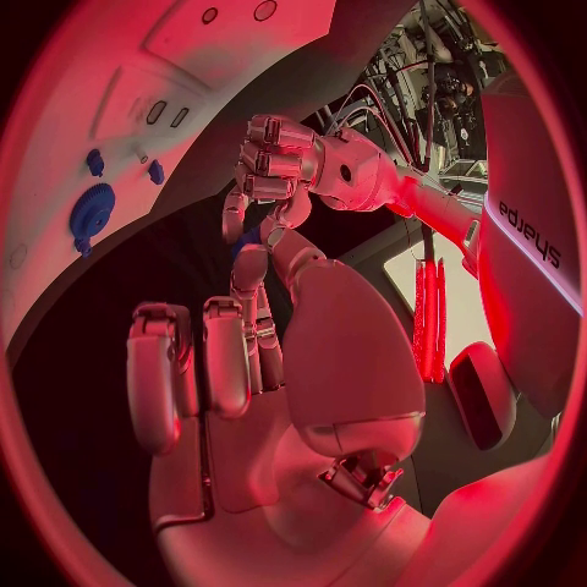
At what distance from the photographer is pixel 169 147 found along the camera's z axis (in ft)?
0.49

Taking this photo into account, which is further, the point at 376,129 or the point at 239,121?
the point at 376,129

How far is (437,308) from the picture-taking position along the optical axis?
1.480ft

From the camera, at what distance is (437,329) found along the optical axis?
1.425ft

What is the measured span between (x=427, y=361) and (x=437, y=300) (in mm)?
183

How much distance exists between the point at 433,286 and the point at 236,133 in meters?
0.72

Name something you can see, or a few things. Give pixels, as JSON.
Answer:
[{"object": "board", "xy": [147, 73]}, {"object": "blue gear", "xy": [88, 212]}]

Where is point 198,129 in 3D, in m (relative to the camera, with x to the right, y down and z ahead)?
(-0.128, -0.187, 0.167)

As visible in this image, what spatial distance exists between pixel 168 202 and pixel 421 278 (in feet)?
2.69

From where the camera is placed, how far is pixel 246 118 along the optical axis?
235mm

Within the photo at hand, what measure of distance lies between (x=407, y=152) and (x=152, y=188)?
0.75 meters

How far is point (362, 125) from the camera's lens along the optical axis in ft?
3.09

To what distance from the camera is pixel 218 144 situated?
0.26 meters

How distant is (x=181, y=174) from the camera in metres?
0.24

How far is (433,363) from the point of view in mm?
408

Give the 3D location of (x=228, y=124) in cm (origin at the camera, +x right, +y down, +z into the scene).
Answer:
(-10.4, -23.3, 21.3)
